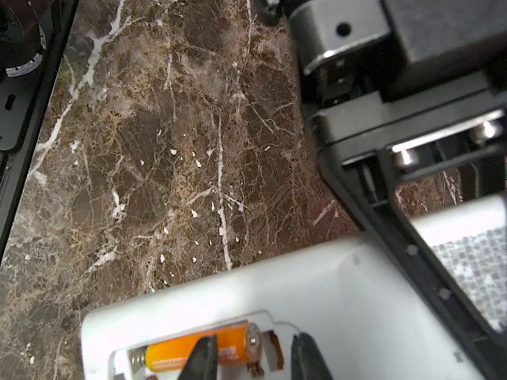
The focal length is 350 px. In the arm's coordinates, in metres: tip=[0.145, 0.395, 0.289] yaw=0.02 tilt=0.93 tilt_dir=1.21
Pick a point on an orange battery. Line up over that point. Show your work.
Orange battery: pixel (174, 352)
Spot straight below the gripper: (224, 347)
Error right in the picture ≈ -0.011 m
Error up in the picture ≈ -0.003 m
Picture right, in the arm's axes = (cos(yaw), sin(yaw)) = (cos(0.02), sin(0.02)) = (1.000, 0.020)
Picture up, in the arm's axes = (-sin(yaw), cos(yaw)) = (-0.020, 1.000)
Move = error right * picture right + error up * picture up = -0.011 * (1.000, 0.020) + (-0.003) * (-0.020, 1.000) = (-0.011, -0.003) m
Target = tip + move = (0.145, 0.395) + (-0.011, -0.003) = (0.134, 0.392) m
Length of the move = sqrt((-0.011)^2 + (-0.003)^2) = 0.011 m
Already lined up (within 0.02 m)? 0.011 < 0.02, so yes
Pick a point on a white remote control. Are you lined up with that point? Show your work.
White remote control: pixel (350, 296)
Spot straight below the gripper: (224, 347)
Error right in the picture ≈ 0.033 m
Error up in the picture ≈ 0.013 m
Picture right, in the arm's axes = (cos(yaw), sin(yaw)) = (cos(0.02), sin(0.02)) = (1.000, 0.020)
Picture up, in the arm's axes = (-sin(yaw), cos(yaw)) = (-0.020, 1.000)
Move = error right * picture right + error up * picture up = 0.033 * (1.000, 0.020) + 0.013 * (-0.020, 1.000) = (0.033, 0.014) m
Target = tip + move = (0.145, 0.395) + (0.033, 0.014) = (0.178, 0.409) m
Length of the move = sqrt(0.033^2 + 0.014^2) = 0.036 m
Lined up (within 0.02 m)? 0.036 >= 0.02, so no
